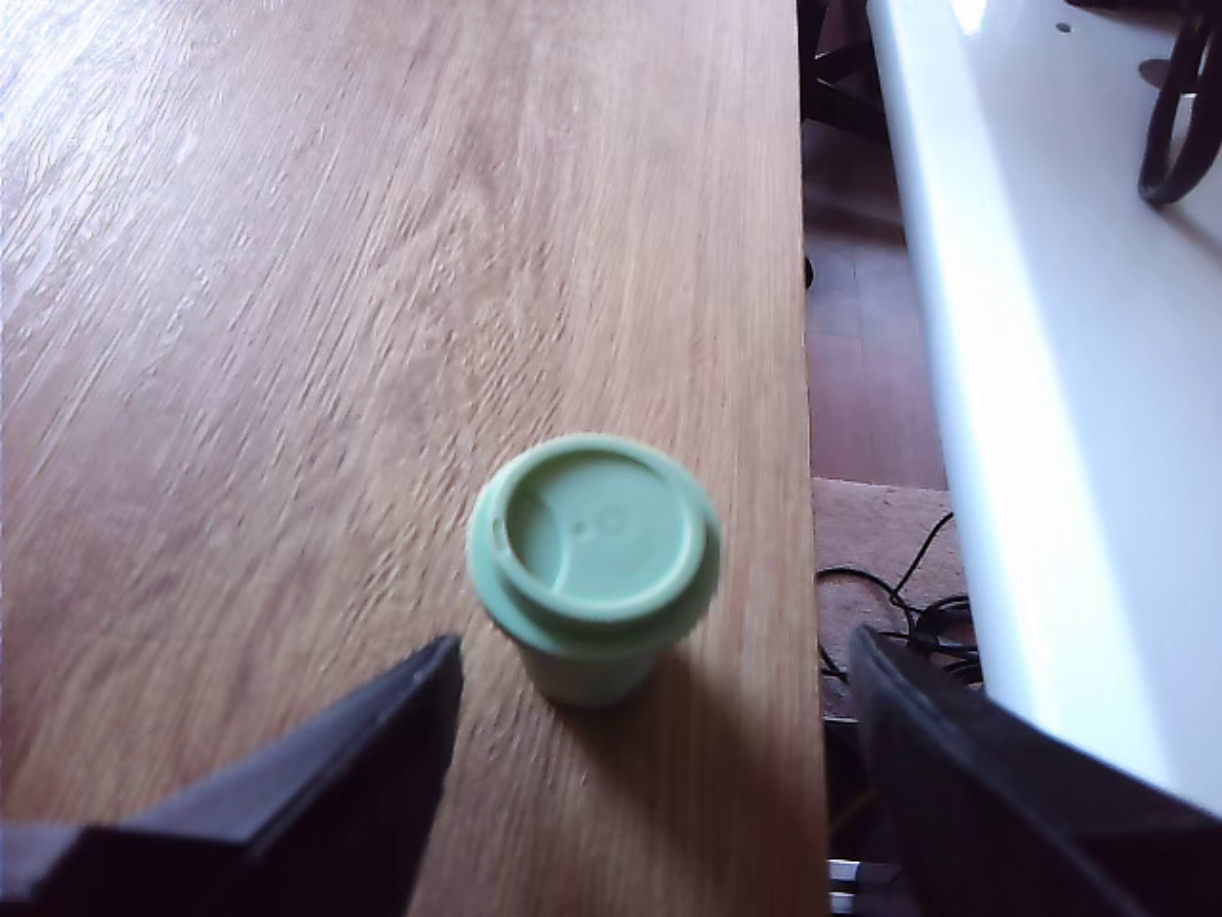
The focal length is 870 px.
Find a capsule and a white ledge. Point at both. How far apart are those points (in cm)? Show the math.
Capsule: at (594, 554), depth ≈ 11.8 cm
White ledge: at (1070, 383), depth ≈ 19.3 cm
Difference across the image ≈ 10.8 cm
Depth difference = 19.3 - 11.8 = 7.5 cm
Straight-line distance = √(difference across the image² + depth difference²) = √(10.8² + 7.5²) = 13.1 cm
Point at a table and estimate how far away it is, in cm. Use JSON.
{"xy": [287, 287], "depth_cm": 20.0}
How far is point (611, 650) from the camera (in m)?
0.113
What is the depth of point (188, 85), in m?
0.241
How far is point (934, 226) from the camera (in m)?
0.225
